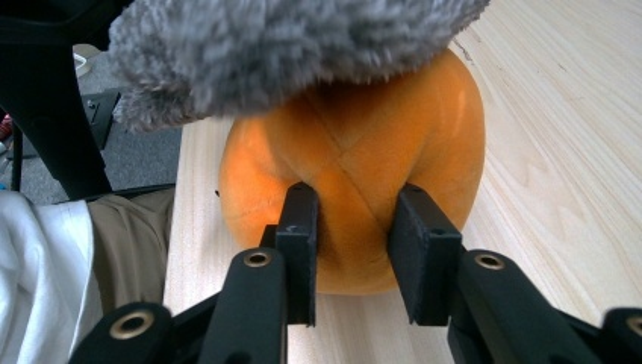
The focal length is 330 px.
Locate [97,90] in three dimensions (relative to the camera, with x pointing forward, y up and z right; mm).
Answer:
(1325, 372, -905)

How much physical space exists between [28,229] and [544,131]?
16.21 inches

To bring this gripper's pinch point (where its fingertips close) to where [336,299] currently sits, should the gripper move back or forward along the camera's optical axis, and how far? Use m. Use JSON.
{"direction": "forward", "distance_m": 0.065}

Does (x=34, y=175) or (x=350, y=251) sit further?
(x=34, y=175)

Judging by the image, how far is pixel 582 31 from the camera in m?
0.345

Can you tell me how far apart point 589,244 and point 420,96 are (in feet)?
0.607

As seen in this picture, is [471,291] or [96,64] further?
[96,64]

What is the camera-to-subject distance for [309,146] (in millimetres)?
89

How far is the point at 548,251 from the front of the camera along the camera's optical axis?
7.65 inches

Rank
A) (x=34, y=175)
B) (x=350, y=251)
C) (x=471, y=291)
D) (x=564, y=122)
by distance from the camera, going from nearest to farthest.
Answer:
(x=471, y=291) < (x=350, y=251) < (x=564, y=122) < (x=34, y=175)

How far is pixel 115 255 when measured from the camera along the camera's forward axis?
0.902 ft

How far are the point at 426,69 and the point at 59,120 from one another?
1.401 ft

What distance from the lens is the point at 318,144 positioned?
0.288 feet

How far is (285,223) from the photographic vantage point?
0.250ft

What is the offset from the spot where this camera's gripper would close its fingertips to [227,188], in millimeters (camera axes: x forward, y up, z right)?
(9, 4, -43)

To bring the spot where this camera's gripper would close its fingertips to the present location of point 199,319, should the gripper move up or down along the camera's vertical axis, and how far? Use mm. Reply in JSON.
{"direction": "down", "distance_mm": 20}

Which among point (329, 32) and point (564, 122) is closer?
point (329, 32)

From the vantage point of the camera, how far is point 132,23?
0.322 ft

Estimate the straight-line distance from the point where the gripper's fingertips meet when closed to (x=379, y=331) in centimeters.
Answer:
9.1

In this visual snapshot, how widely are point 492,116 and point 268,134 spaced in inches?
9.19

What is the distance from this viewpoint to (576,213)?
210mm

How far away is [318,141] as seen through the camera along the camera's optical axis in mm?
88

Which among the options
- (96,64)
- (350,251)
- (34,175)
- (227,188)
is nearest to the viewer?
(350,251)

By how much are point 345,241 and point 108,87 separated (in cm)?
157.2

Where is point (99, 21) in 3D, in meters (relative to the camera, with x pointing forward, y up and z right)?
(0.288, 0.141, -0.196)

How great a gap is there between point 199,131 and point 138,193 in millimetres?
237

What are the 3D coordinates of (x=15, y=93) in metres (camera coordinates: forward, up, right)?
(0.326, 0.088, -0.304)
